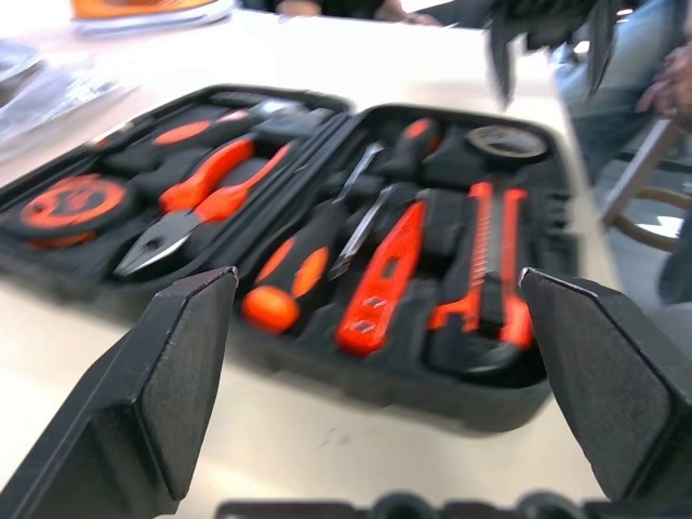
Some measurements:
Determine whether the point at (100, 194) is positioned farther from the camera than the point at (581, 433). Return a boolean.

True

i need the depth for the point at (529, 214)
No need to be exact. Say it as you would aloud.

Two hundred twenty-one millimetres

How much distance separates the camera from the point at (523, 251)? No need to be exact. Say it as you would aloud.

Two hundred millimetres

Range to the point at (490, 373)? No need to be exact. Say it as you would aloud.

One hundred forty-eight millimetres

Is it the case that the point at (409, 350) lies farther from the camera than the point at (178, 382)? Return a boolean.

True

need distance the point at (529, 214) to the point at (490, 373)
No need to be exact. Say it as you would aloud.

One hundred six millimetres

